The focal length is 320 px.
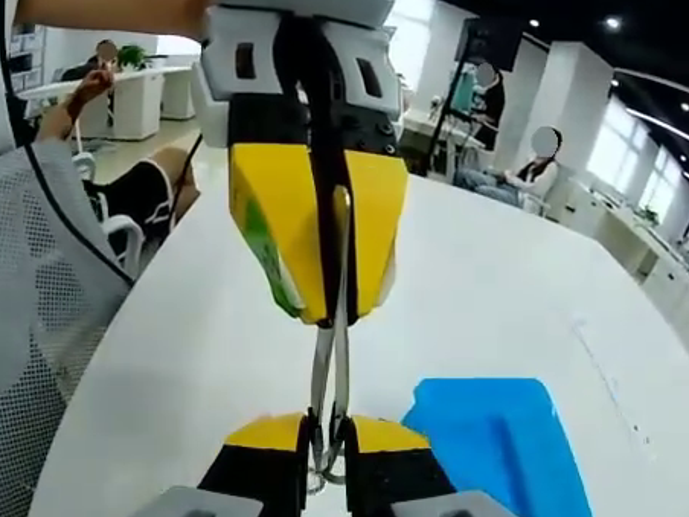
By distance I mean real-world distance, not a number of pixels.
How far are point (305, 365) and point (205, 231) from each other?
0.216 m

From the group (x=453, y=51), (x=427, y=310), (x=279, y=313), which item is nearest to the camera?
(x=279, y=313)

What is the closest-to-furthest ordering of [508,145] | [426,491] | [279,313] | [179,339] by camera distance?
1. [426,491]
2. [179,339]
3. [279,313]
4. [508,145]

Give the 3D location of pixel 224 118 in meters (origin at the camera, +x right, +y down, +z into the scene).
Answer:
(-0.037, -0.044, 0.089)

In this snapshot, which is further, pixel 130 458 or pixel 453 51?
pixel 453 51

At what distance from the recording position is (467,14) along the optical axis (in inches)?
122.37

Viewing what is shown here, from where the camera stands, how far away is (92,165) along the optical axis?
2.641 feet

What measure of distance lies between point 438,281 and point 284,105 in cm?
35.0

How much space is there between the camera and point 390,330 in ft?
1.006

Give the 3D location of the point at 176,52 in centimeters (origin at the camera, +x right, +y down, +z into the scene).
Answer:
(-230.9, -293.0, 340.0)

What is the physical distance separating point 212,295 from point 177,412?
0.405 feet

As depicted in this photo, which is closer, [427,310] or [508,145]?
[427,310]

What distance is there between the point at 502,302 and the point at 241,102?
412mm

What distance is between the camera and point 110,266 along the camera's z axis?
0.235 meters

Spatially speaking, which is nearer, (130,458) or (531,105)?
(130,458)

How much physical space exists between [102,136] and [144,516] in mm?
3898

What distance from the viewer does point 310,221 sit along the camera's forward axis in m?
0.081

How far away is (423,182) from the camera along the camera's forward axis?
2.477 ft

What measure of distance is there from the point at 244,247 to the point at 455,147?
7.057ft

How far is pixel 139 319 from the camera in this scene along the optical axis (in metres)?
0.230

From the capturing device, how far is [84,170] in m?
0.791

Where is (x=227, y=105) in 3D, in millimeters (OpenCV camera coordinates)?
(-35, -47, 87)

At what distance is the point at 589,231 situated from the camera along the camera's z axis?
97.43 inches
